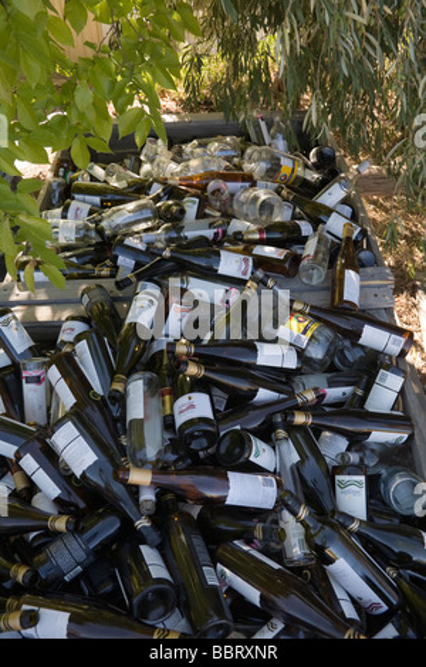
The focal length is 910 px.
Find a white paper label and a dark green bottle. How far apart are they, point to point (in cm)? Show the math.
White paper label: at (357, 586), depth ≈ 151.9 cm
Dark green bottle: at (193, 574), depth ≈ 148.1 cm
Difference in the image plane ≈ 27.3 cm
Depth difference = 151.9 - 148.1 = 3.8 cm
Total distance = √(difference in the image plane² + depth difference²) = √(27.3² + 3.8²) = 27.6 cm
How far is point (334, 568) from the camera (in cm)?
153.3
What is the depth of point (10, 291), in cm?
215.8
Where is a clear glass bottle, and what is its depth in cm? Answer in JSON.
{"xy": [145, 429], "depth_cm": 165.8}
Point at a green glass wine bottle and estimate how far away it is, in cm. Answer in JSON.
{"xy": [277, 591], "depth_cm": 147.7}
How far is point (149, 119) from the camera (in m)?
1.564
